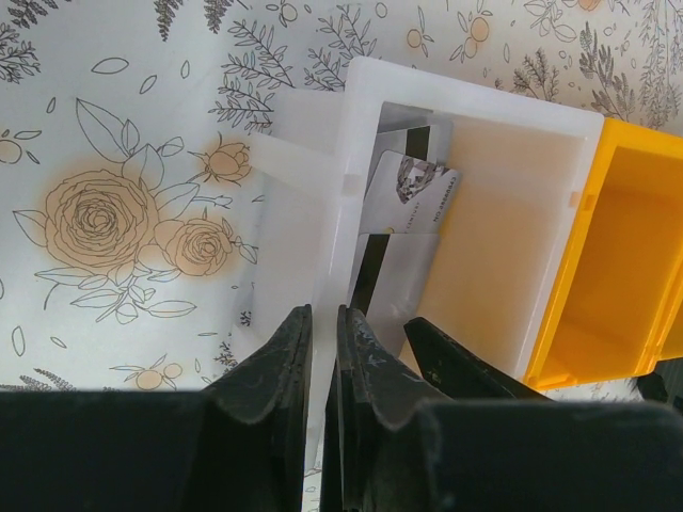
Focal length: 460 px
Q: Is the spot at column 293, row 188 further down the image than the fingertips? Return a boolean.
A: False.
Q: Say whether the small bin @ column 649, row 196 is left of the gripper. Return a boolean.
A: False
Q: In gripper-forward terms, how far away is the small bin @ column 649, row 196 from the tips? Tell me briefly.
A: Looks like 0.110m.
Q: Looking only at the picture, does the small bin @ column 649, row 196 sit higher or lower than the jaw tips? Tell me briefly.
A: In the picture, the small bin @ column 649, row 196 appears higher than the jaw tips.
